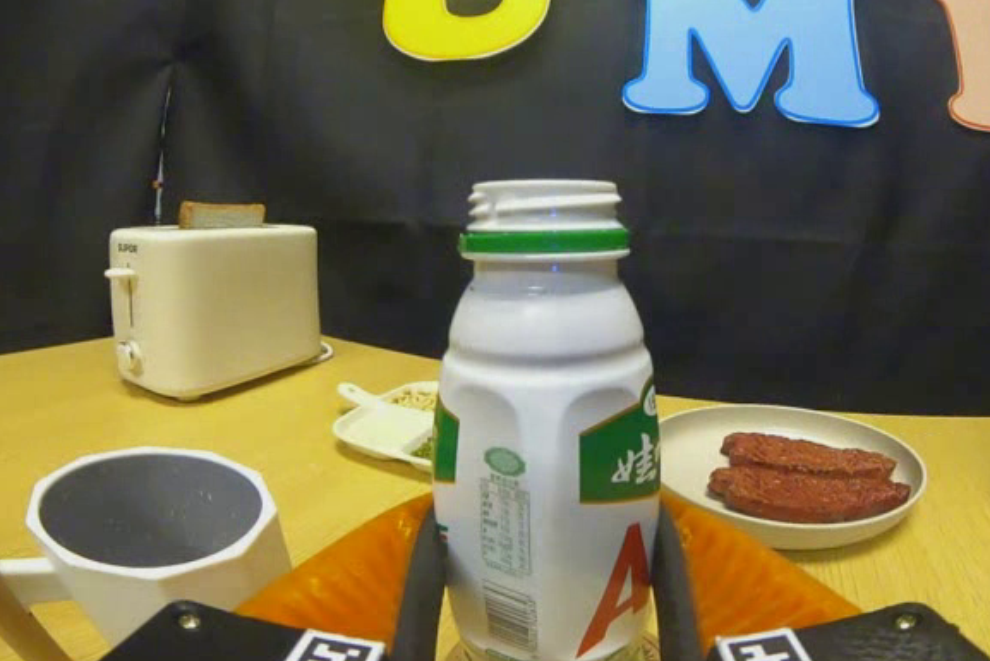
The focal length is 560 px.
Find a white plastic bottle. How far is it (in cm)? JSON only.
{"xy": [546, 388], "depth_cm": 10.1}
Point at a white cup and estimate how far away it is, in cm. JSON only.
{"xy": [156, 529], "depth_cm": 13.8}
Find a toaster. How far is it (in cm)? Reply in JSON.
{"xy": [210, 285], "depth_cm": 42.9}
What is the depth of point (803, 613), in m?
0.076
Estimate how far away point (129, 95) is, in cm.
65.0
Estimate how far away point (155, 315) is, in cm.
39.7
